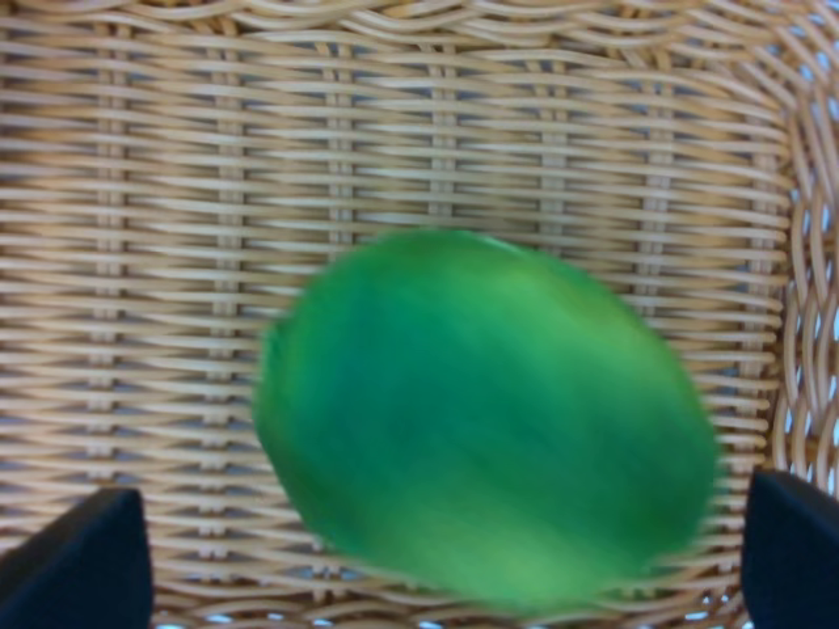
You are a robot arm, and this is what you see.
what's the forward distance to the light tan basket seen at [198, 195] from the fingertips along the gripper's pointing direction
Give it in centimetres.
8.4 cm

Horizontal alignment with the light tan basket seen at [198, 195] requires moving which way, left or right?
left

